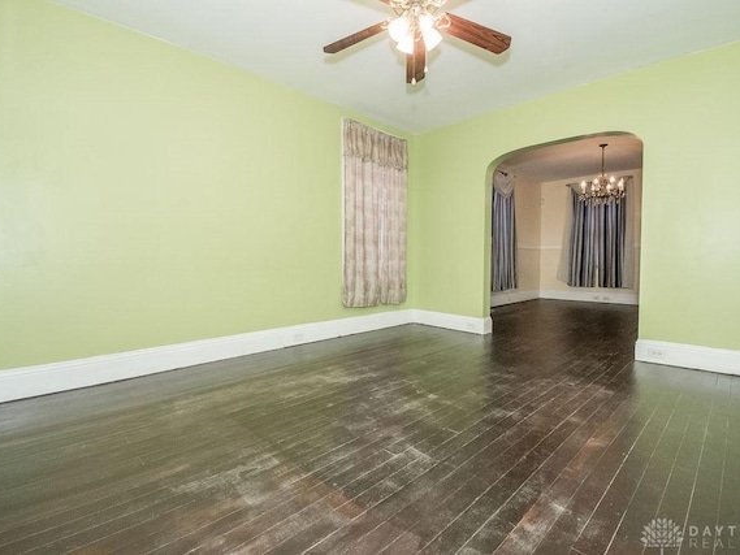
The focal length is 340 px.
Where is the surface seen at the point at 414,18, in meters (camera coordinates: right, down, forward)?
(0.28, -1.58, 2.09)

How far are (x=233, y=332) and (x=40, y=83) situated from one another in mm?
2432

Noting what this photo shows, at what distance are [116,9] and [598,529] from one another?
434cm

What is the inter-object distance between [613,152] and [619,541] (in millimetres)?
6645

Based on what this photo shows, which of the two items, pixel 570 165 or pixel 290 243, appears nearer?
pixel 290 243

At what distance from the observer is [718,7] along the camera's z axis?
2.45 m

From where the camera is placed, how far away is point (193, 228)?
3.29 meters

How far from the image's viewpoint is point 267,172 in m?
3.78

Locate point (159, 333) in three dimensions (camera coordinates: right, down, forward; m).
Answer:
(-1.88, 0.50, 3.12)

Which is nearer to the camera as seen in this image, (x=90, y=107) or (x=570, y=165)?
(x=90, y=107)

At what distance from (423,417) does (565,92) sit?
12.5 ft

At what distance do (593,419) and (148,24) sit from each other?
442 centimetres

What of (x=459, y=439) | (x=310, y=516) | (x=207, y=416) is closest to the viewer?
(x=310, y=516)

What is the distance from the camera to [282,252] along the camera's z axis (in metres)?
3.96

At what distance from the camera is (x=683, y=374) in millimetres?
2908

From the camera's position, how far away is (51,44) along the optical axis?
261cm

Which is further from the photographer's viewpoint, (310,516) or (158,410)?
(158,410)

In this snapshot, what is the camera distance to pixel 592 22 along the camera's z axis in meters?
2.65

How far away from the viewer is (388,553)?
116 cm

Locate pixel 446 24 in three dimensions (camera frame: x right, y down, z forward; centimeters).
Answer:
(48, -158, 212)

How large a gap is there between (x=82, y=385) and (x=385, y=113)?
14.0ft

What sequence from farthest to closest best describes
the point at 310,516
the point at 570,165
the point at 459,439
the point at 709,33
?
the point at 570,165, the point at 709,33, the point at 459,439, the point at 310,516

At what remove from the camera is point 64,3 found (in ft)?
8.63
